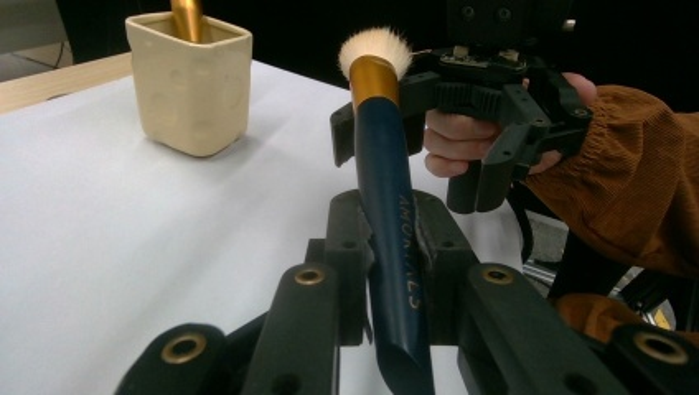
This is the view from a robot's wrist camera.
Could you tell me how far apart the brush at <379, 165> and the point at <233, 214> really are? 22.3 cm.
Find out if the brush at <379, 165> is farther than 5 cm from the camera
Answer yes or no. Yes.
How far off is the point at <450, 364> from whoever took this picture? 23.0 cm.
